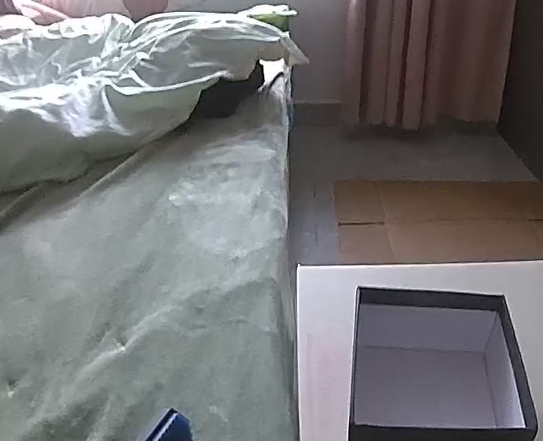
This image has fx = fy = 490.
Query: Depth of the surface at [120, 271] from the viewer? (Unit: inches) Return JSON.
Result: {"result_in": 18.3}
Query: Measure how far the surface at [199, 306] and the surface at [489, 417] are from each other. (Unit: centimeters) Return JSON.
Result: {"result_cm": 24.8}
